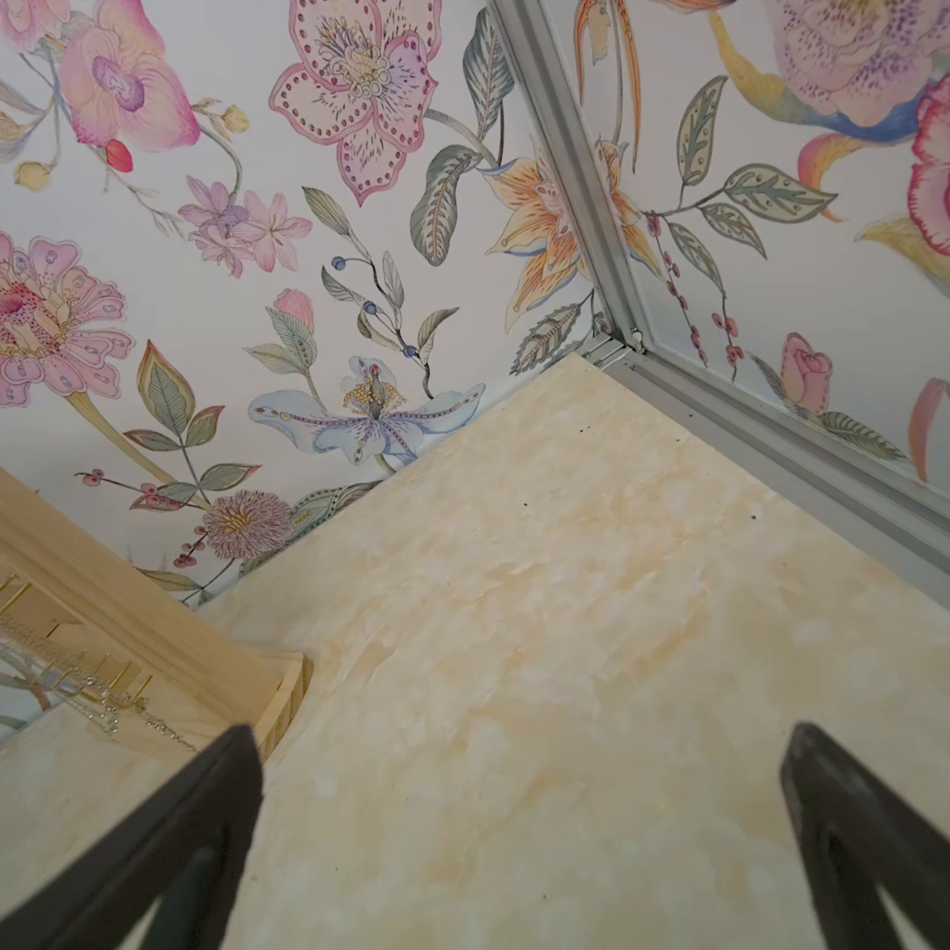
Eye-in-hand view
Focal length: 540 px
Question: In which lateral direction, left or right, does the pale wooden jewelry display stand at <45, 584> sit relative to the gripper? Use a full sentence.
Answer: To bring the tool in line with the pale wooden jewelry display stand at <45, 584>, nudge it left.

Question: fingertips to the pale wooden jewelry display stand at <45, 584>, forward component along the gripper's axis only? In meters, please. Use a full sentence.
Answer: The axial distance from the jaws to the pale wooden jewelry display stand at <45, 584> is 0.172 meters.

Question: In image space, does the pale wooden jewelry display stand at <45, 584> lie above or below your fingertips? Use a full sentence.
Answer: In the picture, the pale wooden jewelry display stand at <45, 584> is above the fingertips.

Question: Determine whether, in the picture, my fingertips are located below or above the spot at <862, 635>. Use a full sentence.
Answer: In the picture, the fingertips are below the spot at <862, 635>.

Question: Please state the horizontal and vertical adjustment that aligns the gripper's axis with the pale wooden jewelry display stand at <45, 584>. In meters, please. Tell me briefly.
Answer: You'd move 0.266 meters to the left and 0.105 meters down.

